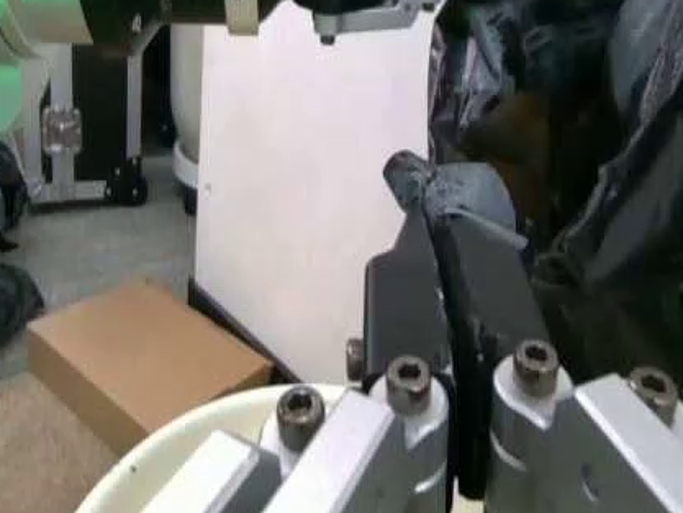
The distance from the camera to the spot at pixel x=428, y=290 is 106 mm.
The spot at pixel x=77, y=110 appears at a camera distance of 1201 mm.
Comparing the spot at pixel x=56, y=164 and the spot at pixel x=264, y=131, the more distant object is the spot at pixel x=56, y=164.
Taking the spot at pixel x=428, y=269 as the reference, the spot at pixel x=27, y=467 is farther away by 545 mm.
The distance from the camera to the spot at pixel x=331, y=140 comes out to 674 mm.
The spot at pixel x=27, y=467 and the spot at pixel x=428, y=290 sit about 698 mm from each other.
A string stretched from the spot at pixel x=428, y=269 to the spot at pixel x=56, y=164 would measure 1277 mm.
